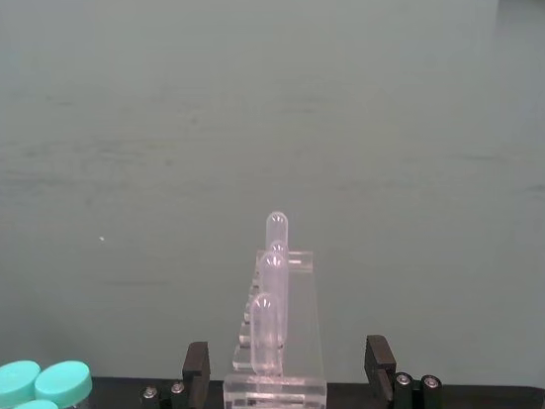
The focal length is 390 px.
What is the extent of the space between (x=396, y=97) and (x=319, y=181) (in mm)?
173

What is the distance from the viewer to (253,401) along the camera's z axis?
173mm

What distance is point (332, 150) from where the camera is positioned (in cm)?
62.2

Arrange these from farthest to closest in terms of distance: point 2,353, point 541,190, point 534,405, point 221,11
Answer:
point 2,353 → point 541,190 → point 221,11 → point 534,405

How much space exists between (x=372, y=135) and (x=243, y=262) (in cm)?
30.7

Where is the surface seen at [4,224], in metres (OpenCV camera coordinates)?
(-0.471, 0.035, 0.677)

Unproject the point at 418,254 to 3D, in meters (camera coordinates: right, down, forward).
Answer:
(0.255, 0.086, 0.674)

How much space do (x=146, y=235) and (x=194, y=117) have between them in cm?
22.3

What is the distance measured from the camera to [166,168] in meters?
0.642

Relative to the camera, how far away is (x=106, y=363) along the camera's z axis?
2.507 feet

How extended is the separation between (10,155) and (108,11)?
28.9 cm

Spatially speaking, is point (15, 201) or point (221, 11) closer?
point (221, 11)

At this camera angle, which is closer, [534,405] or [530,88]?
[534,405]

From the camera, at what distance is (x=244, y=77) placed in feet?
1.950

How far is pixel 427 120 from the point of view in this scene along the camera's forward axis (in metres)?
0.608

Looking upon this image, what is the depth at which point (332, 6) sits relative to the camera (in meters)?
0.568

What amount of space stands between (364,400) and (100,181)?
520 mm

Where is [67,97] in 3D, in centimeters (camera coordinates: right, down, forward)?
(-32.1, -16.7, 61.1)

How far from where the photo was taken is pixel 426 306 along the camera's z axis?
0.709m

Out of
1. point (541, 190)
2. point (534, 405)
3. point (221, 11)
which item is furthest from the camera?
point (541, 190)

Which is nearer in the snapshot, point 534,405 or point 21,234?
point 534,405

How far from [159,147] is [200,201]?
110mm

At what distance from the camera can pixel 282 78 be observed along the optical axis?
1.949 feet
